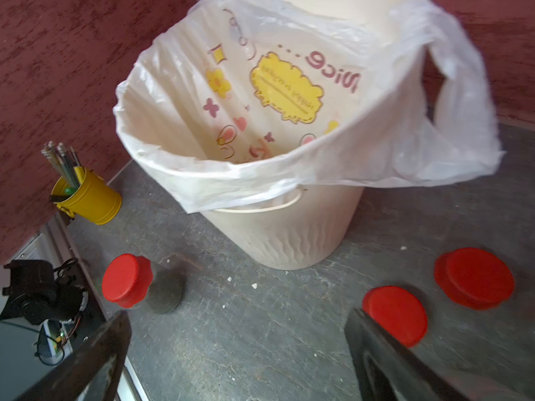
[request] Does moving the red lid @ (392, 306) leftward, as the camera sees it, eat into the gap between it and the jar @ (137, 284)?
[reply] yes
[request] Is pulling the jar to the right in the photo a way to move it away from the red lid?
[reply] no
